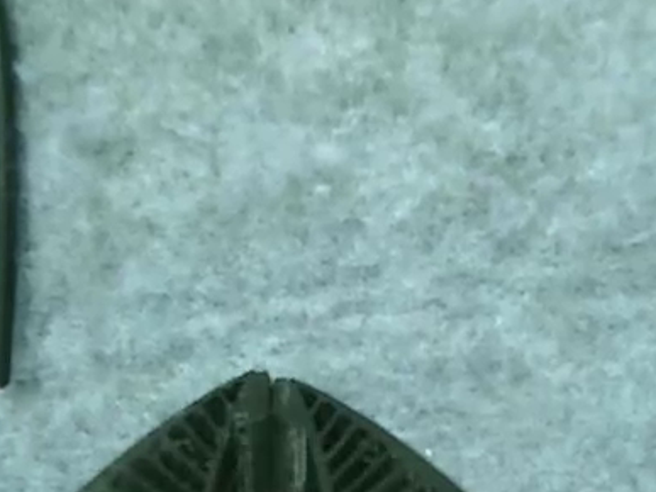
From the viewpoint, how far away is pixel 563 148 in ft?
0.392

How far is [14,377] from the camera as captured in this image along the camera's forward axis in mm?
126

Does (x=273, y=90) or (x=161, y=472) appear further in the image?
(x=273, y=90)

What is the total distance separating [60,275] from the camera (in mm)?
125

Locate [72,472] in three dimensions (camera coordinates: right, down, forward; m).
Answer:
(-0.042, 0.037, 0.125)

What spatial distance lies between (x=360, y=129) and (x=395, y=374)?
0.039m

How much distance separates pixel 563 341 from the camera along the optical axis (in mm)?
119

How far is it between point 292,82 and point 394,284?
0.036 meters

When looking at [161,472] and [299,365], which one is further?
[299,365]

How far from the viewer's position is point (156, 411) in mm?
124

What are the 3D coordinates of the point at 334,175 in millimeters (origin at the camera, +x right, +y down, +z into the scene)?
(1, -11, 122)

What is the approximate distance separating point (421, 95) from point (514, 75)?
0.015 metres

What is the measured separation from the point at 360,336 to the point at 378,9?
52 mm

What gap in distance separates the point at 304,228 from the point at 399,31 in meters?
0.035

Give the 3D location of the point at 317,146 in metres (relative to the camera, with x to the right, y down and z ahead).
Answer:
(-0.002, -0.016, 0.122)

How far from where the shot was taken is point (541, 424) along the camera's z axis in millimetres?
120

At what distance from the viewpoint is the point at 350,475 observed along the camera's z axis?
3.95 inches

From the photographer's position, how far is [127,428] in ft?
0.408

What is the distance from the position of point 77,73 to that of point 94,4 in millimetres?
12

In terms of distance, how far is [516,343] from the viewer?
0.394ft
